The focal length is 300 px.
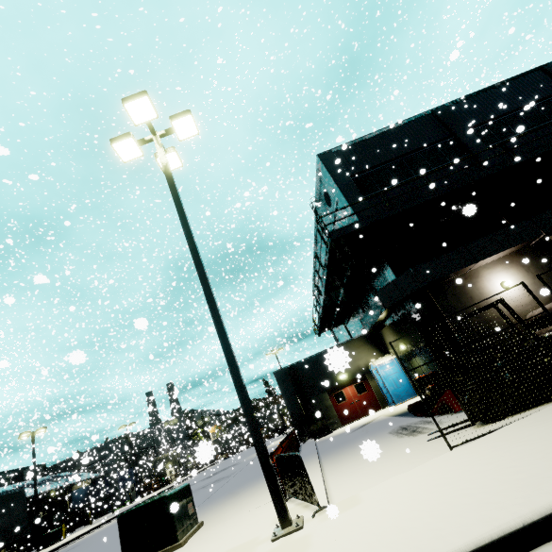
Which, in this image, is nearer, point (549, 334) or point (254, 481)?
point (549, 334)

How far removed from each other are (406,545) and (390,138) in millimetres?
21032

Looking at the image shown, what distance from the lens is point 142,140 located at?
8.81m

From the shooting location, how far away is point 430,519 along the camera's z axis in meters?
3.22

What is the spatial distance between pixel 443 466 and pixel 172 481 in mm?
60270

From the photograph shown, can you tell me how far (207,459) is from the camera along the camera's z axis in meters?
2.59

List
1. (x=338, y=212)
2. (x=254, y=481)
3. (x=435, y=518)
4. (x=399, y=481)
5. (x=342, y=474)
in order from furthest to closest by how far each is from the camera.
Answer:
(x=338, y=212) → (x=254, y=481) → (x=342, y=474) → (x=399, y=481) → (x=435, y=518)

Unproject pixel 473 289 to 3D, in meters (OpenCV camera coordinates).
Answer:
(9.68, 0.68, 15.04)

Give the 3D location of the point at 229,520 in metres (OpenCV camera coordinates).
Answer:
(-1.11, 5.86, 7.02)

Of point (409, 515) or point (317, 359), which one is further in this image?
point (317, 359)

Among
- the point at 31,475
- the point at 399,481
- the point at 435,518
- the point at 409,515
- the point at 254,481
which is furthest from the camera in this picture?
the point at 254,481

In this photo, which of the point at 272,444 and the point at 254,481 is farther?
the point at 272,444

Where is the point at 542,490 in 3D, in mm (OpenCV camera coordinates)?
(2492, 2012, 2822)

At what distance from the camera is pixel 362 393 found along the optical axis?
20.9 metres

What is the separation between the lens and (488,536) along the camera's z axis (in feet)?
8.33

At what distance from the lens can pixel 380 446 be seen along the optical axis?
8835mm

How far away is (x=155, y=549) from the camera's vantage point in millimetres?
6532

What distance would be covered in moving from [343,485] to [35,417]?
17.4 metres

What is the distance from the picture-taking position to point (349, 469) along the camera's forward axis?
773cm

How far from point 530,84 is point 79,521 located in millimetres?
59866

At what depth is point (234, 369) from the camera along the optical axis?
19.1 ft

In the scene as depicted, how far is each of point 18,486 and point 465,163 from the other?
61.2 metres

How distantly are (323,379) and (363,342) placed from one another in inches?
159
